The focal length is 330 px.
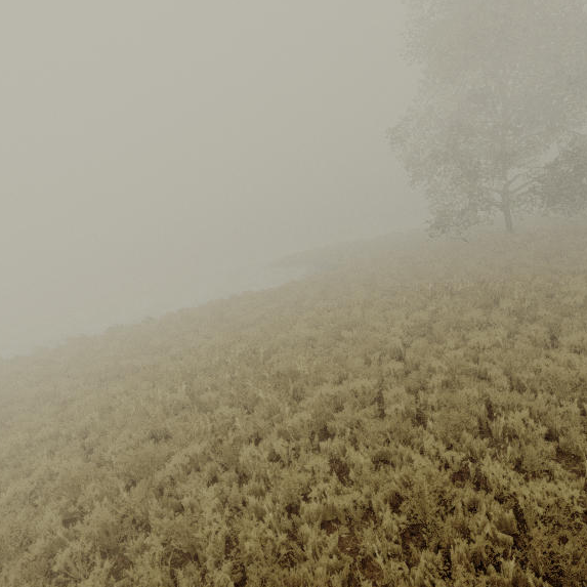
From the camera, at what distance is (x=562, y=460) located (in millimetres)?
5057

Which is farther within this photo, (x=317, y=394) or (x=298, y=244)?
(x=298, y=244)

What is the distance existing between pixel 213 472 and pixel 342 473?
248 cm

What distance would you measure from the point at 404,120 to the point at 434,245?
10133 mm

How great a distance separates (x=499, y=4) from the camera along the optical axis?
17526mm

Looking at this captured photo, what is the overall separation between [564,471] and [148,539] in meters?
6.17

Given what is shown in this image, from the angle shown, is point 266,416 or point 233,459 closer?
point 233,459

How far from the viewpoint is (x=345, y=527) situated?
490cm

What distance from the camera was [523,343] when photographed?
27.7ft

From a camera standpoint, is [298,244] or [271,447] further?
[298,244]

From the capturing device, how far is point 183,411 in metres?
8.45

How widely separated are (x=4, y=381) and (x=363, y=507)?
14.9 m

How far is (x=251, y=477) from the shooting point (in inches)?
243

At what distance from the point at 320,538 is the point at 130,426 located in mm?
5819

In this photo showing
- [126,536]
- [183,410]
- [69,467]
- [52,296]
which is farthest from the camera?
[52,296]

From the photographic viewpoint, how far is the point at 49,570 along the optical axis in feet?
17.1

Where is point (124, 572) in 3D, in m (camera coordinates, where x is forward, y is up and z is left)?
(4.90, -3.96, 2.40)

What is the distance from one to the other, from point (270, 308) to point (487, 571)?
13.5m

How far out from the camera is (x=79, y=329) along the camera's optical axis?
936 inches

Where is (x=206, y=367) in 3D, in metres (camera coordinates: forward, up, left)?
(11.58, -2.55, 3.00)

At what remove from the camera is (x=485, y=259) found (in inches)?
708

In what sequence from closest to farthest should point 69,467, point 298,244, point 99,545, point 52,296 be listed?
point 99,545 → point 69,467 → point 52,296 → point 298,244
